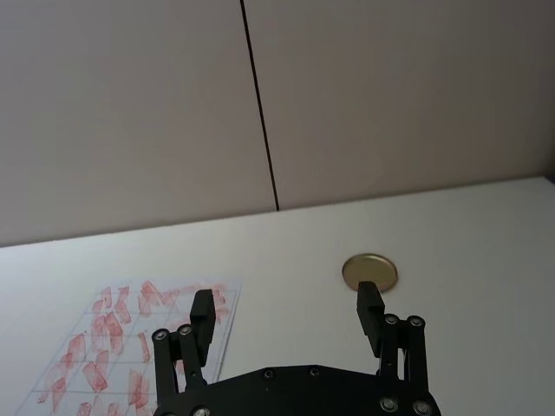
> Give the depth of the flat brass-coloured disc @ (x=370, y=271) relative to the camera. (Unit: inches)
16.3
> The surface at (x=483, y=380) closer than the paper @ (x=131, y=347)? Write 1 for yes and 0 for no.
1
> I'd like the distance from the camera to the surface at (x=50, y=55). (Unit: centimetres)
43.2
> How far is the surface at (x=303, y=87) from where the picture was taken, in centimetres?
46.3
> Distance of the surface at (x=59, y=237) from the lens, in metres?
0.608
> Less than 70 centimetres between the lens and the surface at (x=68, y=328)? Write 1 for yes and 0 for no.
1
